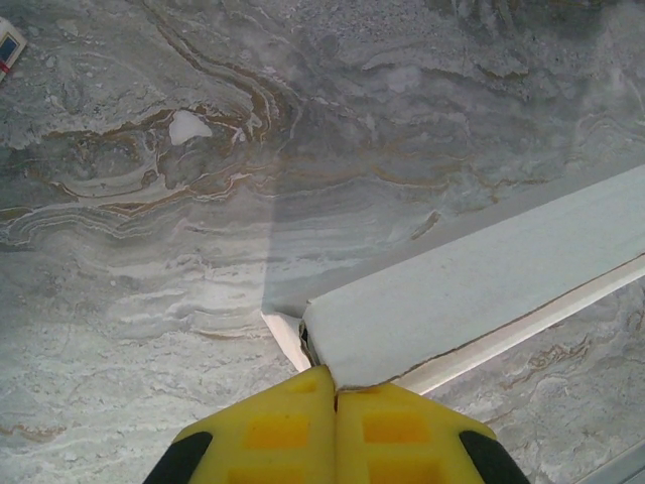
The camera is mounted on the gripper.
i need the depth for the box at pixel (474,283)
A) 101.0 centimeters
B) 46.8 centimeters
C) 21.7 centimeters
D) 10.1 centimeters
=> D) 10.1 centimeters
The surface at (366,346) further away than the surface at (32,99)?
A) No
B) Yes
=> A) No
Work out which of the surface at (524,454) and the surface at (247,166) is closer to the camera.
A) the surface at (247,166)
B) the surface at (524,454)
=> A) the surface at (247,166)
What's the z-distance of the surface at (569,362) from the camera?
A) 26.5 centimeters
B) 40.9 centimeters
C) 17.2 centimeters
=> A) 26.5 centimeters
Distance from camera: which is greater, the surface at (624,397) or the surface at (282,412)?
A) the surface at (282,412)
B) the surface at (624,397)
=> B) the surface at (624,397)
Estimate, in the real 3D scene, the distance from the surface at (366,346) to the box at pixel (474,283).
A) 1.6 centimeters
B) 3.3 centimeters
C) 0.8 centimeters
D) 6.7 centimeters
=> B) 3.3 centimeters
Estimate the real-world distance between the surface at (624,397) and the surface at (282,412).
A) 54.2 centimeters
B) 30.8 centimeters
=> B) 30.8 centimeters
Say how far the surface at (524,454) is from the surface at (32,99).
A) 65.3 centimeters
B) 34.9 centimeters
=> B) 34.9 centimeters
